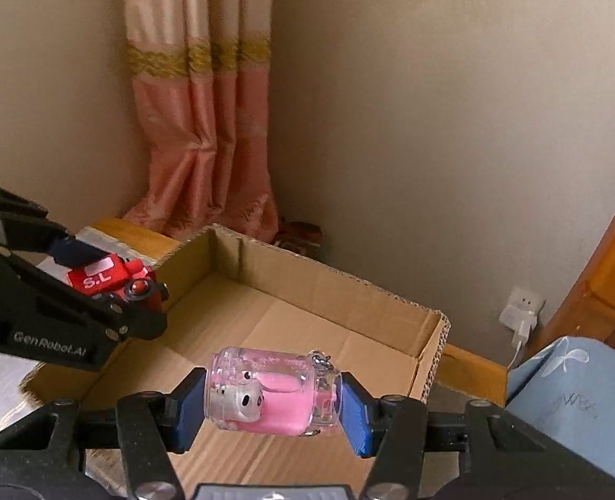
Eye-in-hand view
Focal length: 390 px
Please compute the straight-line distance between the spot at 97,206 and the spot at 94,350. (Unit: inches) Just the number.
26.1
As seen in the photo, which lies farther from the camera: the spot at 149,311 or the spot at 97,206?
spot at 97,206
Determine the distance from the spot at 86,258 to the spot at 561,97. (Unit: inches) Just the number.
30.9
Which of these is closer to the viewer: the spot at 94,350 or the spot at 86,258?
spot at 94,350
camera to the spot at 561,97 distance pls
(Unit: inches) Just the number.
23.3
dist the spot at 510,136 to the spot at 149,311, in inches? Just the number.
29.0
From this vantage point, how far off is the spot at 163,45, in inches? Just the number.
20.8
